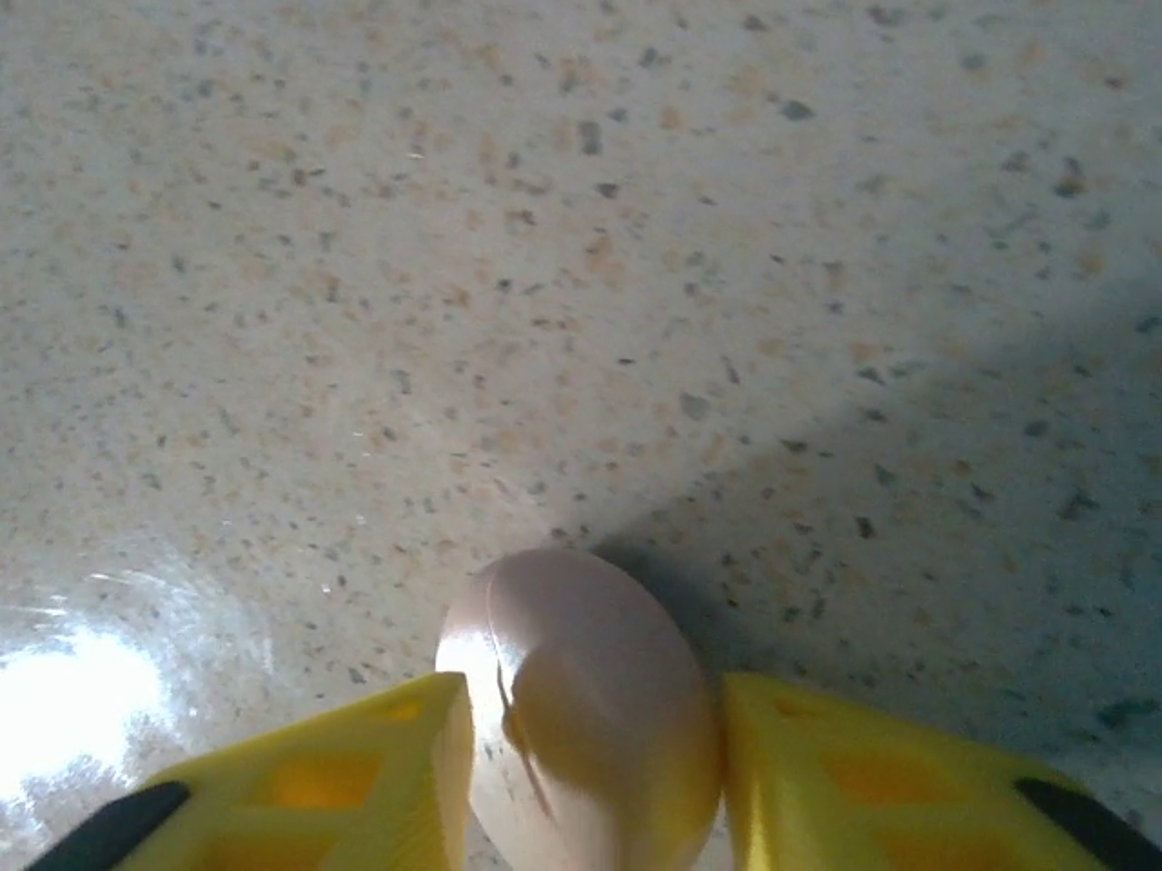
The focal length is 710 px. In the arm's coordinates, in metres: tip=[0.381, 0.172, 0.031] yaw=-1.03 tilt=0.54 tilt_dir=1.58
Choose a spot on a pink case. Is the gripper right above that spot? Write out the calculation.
Pink case: pixel (581, 708)
Where the gripper would land: (594, 706)
Gap right in the picture ≈ 0.002 m
Gap up in the picture ≈ 0.005 m
Picture right, in the arm's axes = (cos(yaw), sin(yaw)) = (cos(-1.03), sin(-1.03)) = (0.515, -0.857)
Picture up, in the arm's axes = (-sin(yaw), cos(yaw)) = (0.857, 0.515)
Move = gap right × picture right + gap up × picture up = 0.002 × (0.515, -0.857) + 0.005 × (0.857, 0.515) = (0.005, 0.001) m
Target = tip + move = (0.381, 0.172) + (0.005, 0.001) = (0.386, 0.173) m
Length of the move = √(0.005² + 0.001²) = 0.005 m
Lined up (within 0.02 m)? 0.005 < 0.02, so yes
